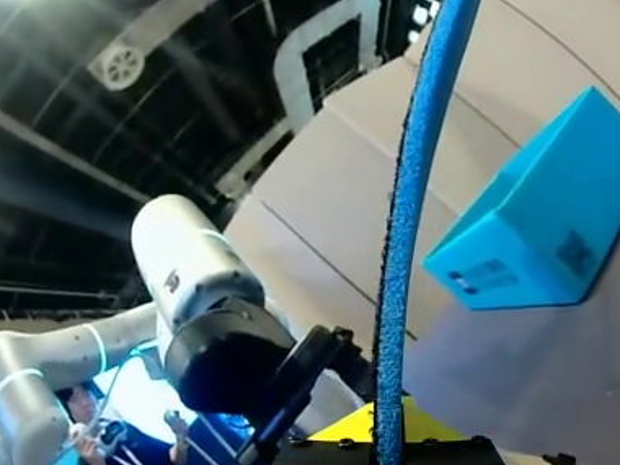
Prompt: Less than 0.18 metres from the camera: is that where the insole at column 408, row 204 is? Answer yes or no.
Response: Yes

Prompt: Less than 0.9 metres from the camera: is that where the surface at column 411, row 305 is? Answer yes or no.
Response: No

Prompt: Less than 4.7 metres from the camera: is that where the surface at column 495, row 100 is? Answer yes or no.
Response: Yes

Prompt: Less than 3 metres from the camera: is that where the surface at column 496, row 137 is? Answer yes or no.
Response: Yes

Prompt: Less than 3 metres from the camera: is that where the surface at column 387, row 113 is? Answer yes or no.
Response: Yes

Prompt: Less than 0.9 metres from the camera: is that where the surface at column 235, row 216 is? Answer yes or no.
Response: No

